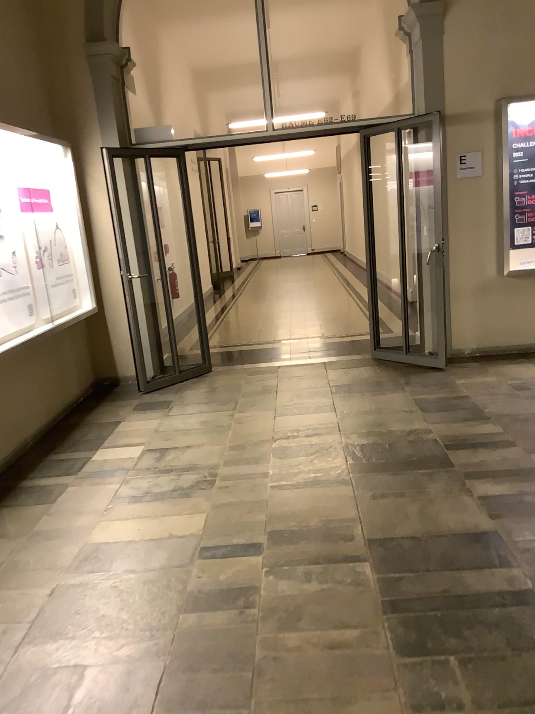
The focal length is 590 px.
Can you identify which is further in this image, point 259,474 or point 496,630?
point 259,474

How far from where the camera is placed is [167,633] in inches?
85.7

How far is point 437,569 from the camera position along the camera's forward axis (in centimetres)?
239

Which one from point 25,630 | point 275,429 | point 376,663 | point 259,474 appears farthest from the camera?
point 275,429

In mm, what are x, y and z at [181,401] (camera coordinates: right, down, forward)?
(-707, 436, 4926)

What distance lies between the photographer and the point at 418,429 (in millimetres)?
3863

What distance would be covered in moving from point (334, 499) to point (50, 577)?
1.39 metres

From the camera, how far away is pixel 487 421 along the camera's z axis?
3875 millimetres

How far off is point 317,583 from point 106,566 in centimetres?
96

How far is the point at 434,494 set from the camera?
9.85 ft

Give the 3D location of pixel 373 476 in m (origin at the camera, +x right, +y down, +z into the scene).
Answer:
(0.59, 0.70, 3.25)

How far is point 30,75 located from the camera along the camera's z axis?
478 centimetres

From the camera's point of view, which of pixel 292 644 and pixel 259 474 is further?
pixel 259 474

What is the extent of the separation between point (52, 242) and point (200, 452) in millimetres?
2166

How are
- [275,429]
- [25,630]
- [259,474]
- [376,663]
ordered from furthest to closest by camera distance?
[275,429] → [259,474] → [25,630] → [376,663]

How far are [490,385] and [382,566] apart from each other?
256 cm

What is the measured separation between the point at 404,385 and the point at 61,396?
278 cm

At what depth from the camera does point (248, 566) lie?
255 cm

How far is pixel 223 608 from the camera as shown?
89.9 inches

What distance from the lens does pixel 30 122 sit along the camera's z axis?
15.3 ft

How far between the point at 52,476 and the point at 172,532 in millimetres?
1166

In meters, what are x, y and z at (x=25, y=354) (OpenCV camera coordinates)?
(-1.70, 0.04, 4.18)
